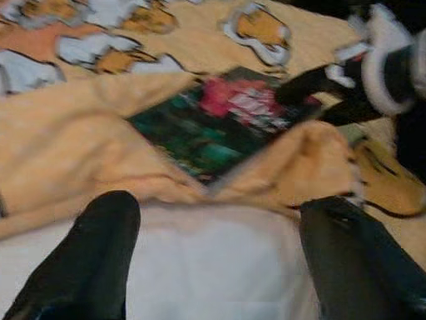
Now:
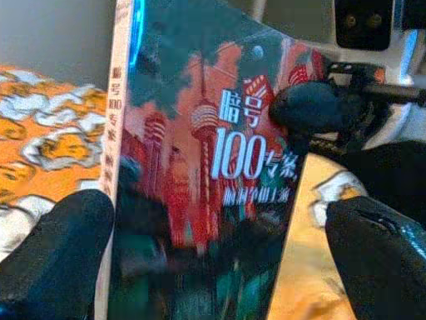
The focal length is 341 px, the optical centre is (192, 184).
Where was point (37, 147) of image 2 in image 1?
[16, 7]
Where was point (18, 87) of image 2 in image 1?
out of view
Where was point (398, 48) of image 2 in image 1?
out of view
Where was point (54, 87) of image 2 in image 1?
out of view
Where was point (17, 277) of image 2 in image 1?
on the gripper
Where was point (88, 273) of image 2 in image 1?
on the gripper
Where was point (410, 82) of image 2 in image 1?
out of view
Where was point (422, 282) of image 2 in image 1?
on the gripper
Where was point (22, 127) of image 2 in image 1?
out of view
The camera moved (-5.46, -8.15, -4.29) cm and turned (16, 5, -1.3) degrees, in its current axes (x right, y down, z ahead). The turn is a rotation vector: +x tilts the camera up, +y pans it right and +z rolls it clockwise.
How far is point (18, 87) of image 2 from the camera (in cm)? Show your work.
Same point in image 1: out of view, so can't triangulate
Depth ≈ 99.1 cm
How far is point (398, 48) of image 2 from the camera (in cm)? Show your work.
Same point in image 1: out of view, so can't triangulate
Depth ≈ 21.6 cm
